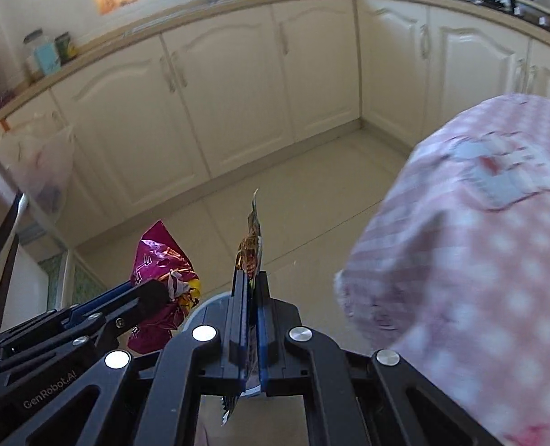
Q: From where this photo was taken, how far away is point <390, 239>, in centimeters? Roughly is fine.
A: 26 centimeters from the camera.
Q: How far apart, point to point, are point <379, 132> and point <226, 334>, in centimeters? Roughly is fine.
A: It's about 145 centimeters.
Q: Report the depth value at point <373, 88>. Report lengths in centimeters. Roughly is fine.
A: 119 centimeters from the camera.
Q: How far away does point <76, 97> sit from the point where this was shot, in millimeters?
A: That's 693 millimeters.
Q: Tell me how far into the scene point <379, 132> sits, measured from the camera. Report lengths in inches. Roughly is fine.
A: Around 52 inches.
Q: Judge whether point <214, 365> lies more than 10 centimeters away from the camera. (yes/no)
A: no
